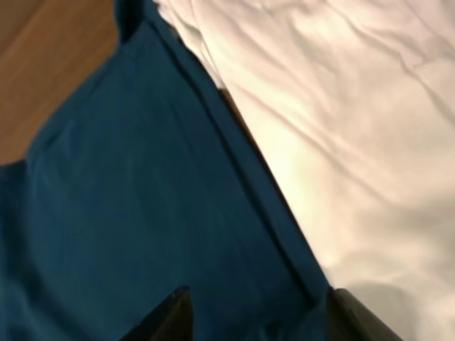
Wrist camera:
Prompt: To line the tool tip up with the white garment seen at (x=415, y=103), do you move up or down in the image? Reply in plain English.
Response: It has to go up to point at the white garment.

Prompt: What depth does the camera see the white garment at, in meters? Reply in plain English.
Response: Roughly 0.133 m from the viewpoint.

Prompt: If you want to line up with the white garment, is it a left or a right move? Reply in plain English.
Response: My answer: right.

